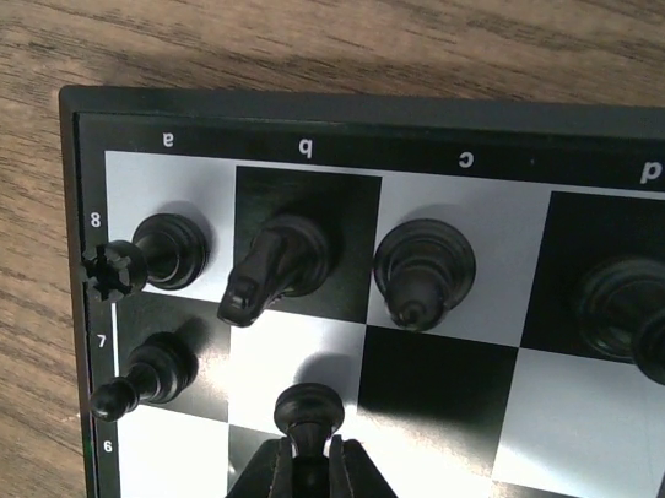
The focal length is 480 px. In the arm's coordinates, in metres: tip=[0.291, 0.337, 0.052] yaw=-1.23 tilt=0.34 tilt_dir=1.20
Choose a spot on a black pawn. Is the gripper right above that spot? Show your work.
Black pawn: pixel (307, 411)
Spot straight below the gripper: (309, 467)
Offset right in the picture ≈ -0.004 m
Offset up in the picture ≈ 0.007 m
Picture right, in the arm's axes = (cos(yaw), sin(yaw)) = (cos(-1.23), sin(-1.23)) = (0.334, -0.942)
Picture up, in the arm's axes = (-sin(yaw), cos(yaw)) = (0.942, 0.334)
Move = offset right * picture right + offset up * picture up = -0.004 * (0.334, -0.942) + 0.007 * (0.942, 0.334) = (0.005, 0.006) m
New position = tip + move = (0.291, 0.337) + (0.005, 0.006) = (0.296, 0.343) m
Distance to move = sqrt(0.005^2 + 0.006^2) = 0.008 m
Lined up (within 0.02 m)? 0.008 < 0.02, so yes
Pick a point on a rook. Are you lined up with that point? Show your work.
Rook: pixel (163, 252)
Spot straight below the gripper: (309, 467)
Offset right in the picture ≈ -0.033 m
Offset up in the picture ≈ 0.041 m
Picture right, in the arm's axes = (cos(yaw), sin(yaw)) = (cos(-1.23), sin(-1.23)) = (0.334, -0.942)
Picture up, in the arm's axes = (-sin(yaw), cos(yaw)) = (0.942, 0.334)
Move = offset right * picture right + offset up * picture up = -0.033 * (0.334, -0.942) + 0.041 * (0.942, 0.334) = (0.028, 0.045) m
New position = tip + move = (0.291, 0.337) + (0.028, 0.045) = (0.319, 0.382) m
Distance to move = sqrt(0.028^2 + 0.045^2) = 0.053 m
Lined up (within 0.02 m)? 0.053 >= 0.02, so no
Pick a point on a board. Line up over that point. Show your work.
Board: pixel (580, 423)
Spot straight below the gripper: (309, 467)
Offset right in the picture ≈ 0.052 m
Offset up in the picture ≈ 0.007 m
Picture right, in the arm's axes = (cos(yaw), sin(yaw)) = (cos(-1.23), sin(-1.23)) = (0.334, -0.942)
Picture up, in the arm's axes = (-sin(yaw), cos(yaw)) = (0.942, 0.334)
Move = offset right * picture right + offset up * picture up = 0.052 * (0.334, -0.942) + 0.007 * (0.942, 0.334) = (0.024, -0.047) m
New position = tip + move = (0.291, 0.337) + (0.024, -0.047) = (0.315, 0.290) m
Distance to move = sqrt(0.024^2 + (-0.047)^2) = 0.053 m
Already lined up (within 0.02 m)? 0.053 >= 0.02, so no
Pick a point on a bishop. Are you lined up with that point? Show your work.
Bishop: pixel (421, 270)
Spot straight below the gripper: (309, 467)
Offset right in the picture ≈ 0.019 m
Offset up in the picture ≈ 0.043 m
Picture right, in the arm's axes = (cos(yaw), sin(yaw)) = (cos(-1.23), sin(-1.23)) = (0.334, -0.942)
Picture up, in the arm's axes = (-sin(yaw), cos(yaw)) = (0.942, 0.334)
Move = offset right * picture right + offset up * picture up = 0.019 * (0.334, -0.942) + 0.043 * (0.942, 0.334) = (0.047, -0.004) m
New position = tip + move = (0.291, 0.337) + (0.047, -0.004) = (0.338, 0.333) m
Distance to move = sqrt(0.047^2 + (-0.004)^2) = 0.047 m
Lined up (within 0.02 m)? 0.047 >= 0.02, so no
